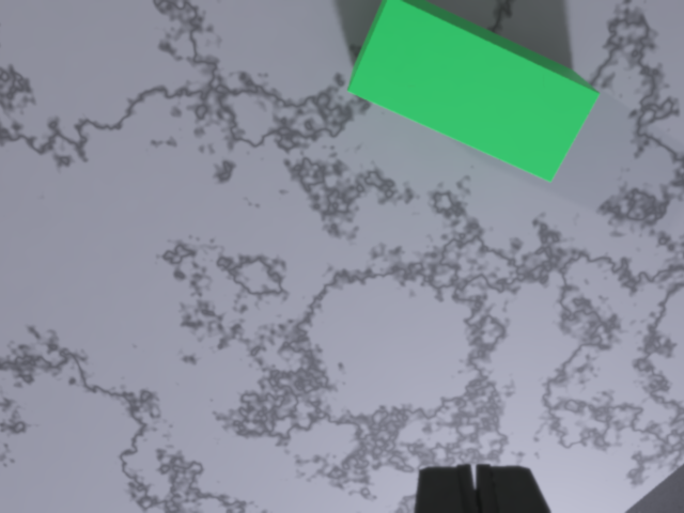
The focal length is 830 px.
Looking through the camera, pixel 438,307 is about 449 mm away.
Looking through the camera, the block at 471,86 is about 348 mm away.
Looking through the camera, pixel 483,41 is about 340 mm away.
Looking through the camera, pixel 612,431 is about 473 mm away.
Looking through the camera, pixel 129,173 is about 430 mm away.
